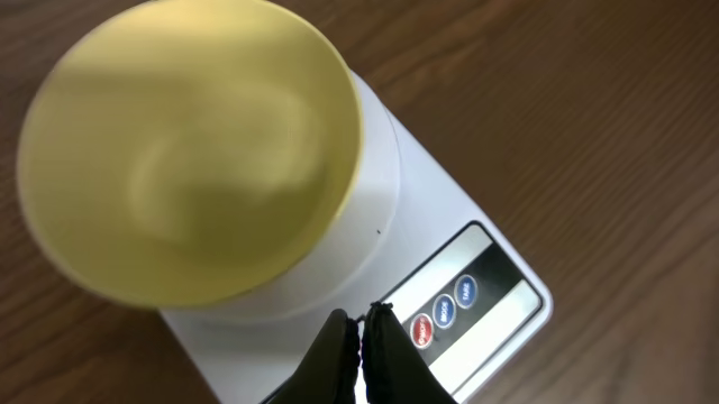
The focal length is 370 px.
Estimate the distance that separates point (606,117) and point (238,310).
A. 3.3 inches B. 5.6 inches C. 9.4 inches D. 15.9 inches
Answer:
C. 9.4 inches
Where along the depth axis is point (606,117), counting from the camera?
A. 6.1 inches B. 8.9 inches C. 12.9 inches
Answer:
B. 8.9 inches
i need the depth for point (294,131)
A. 6.7 inches B. 0.7 inches C. 3.2 inches D. 1.5 inches
Answer:
A. 6.7 inches
